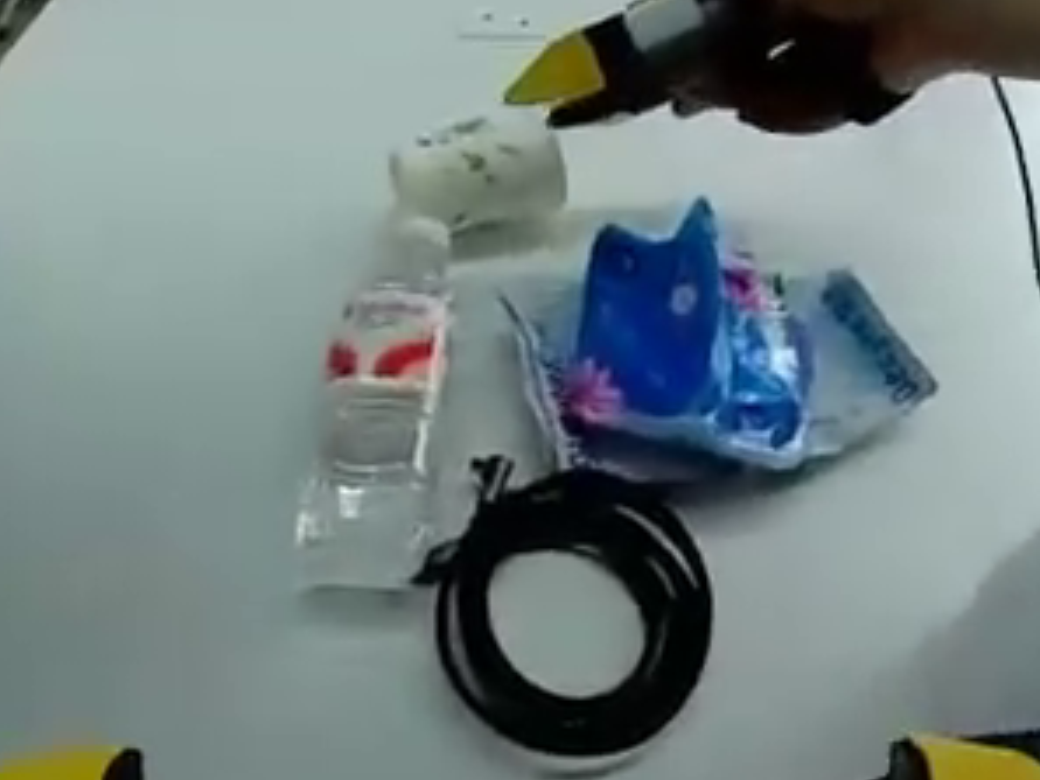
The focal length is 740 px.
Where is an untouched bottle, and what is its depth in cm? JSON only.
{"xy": [372, 491], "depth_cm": 27.7}
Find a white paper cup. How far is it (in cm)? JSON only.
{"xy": [488, 173], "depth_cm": 36.6}
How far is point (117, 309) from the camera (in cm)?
36.1
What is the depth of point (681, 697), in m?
0.26
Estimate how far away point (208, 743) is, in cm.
24.8
